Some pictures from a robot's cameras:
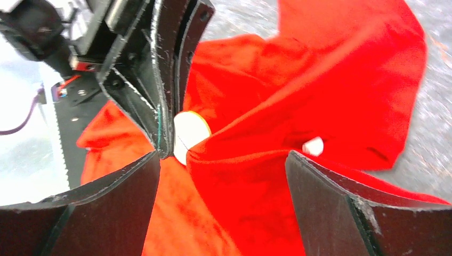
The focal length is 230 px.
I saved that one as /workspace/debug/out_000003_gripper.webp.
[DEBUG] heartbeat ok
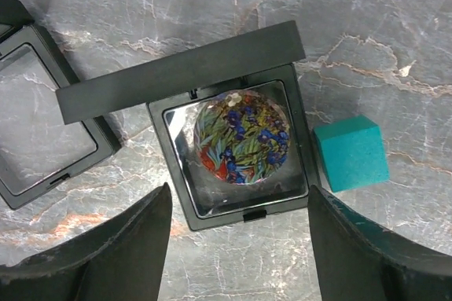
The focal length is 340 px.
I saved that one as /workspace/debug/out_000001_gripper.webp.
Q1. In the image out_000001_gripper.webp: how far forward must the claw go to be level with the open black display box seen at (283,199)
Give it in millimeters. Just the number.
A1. 10

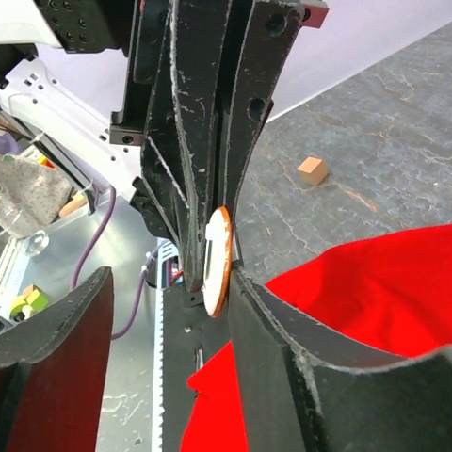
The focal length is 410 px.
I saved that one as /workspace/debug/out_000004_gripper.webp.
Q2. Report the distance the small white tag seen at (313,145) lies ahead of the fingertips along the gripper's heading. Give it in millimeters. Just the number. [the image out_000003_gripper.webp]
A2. 61

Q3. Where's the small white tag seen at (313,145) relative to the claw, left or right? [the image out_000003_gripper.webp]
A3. right

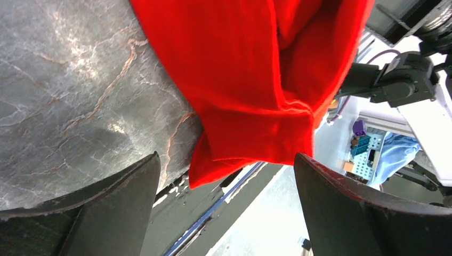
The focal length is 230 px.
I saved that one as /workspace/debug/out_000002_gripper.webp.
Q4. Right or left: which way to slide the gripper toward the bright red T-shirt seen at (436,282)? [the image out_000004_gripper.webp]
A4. right

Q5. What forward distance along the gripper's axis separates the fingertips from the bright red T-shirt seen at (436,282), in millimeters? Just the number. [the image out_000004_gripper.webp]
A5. 108

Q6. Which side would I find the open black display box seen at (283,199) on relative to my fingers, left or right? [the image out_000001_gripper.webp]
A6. right

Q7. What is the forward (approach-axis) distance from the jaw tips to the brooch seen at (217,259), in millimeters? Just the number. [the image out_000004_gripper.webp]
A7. 8

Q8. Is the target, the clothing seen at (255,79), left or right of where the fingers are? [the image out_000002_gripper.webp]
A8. right

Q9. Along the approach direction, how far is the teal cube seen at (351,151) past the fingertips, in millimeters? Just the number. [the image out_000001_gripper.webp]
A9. 9

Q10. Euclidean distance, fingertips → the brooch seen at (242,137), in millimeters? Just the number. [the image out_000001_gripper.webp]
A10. 25

